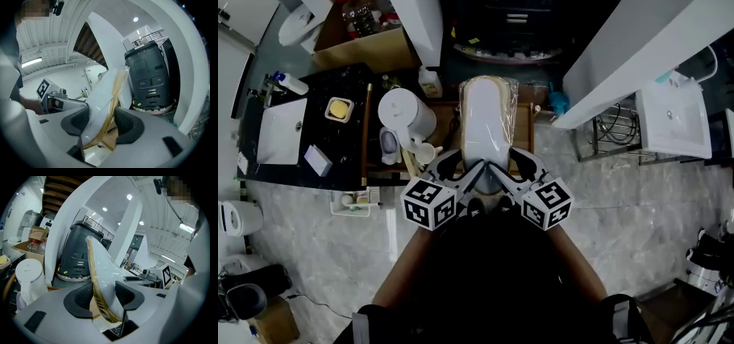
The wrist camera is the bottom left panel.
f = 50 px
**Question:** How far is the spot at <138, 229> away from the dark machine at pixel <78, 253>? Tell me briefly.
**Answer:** Best guess: 6.62 meters.

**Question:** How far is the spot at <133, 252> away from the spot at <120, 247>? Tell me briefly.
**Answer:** Best guess: 5.81 meters.

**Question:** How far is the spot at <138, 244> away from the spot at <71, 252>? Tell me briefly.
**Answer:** Best guess: 6.67 meters.

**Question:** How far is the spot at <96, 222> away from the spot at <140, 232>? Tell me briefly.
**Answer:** Best guess: 5.53 meters.

